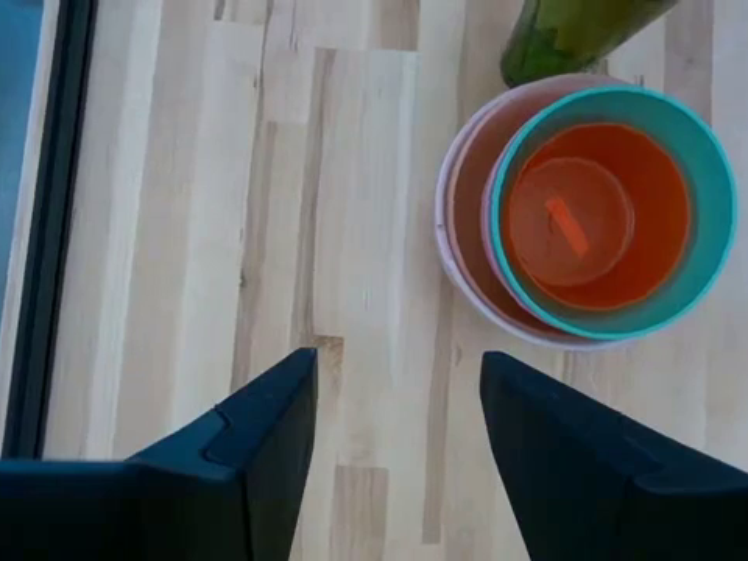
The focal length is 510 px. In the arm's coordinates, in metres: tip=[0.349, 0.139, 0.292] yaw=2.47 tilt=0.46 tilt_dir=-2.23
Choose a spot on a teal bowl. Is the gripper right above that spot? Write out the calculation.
Teal bowl: pixel (630, 106)
Going straight down, the gripper lands at: (368, 352)
Offset right in the image: about 0.161 m
Offset up in the image: about 0.153 m
Image right, in the arm's axes = (cos(yaw), sin(yaw)) = (cos(2.47), sin(2.47)) = (-0.783, 0.622)
Image up, in the arm's axes = (-sin(yaw), cos(yaw)) = (-0.622, -0.783)
Move = offset right * image right + offset up * image up = 0.161 * (-0.783, 0.622) + 0.153 * (-0.622, -0.783) = (-0.221, -0.020) m
Target = tip + move = (0.349, 0.139) + (-0.221, -0.020) = (0.128, 0.119) m
Length of the move = sqrt((-0.221)^2 + (-0.020)^2) = 0.222 m
Lined up (within 0.02 m)? 0.222 >= 0.02, so no
